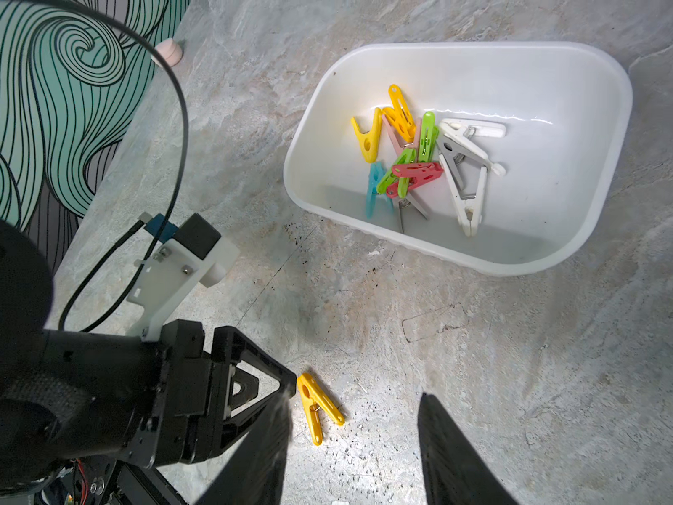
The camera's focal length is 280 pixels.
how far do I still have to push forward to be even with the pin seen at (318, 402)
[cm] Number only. 10.7
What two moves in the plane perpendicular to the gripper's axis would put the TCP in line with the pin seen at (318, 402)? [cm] 2.7 left; 13.9 down
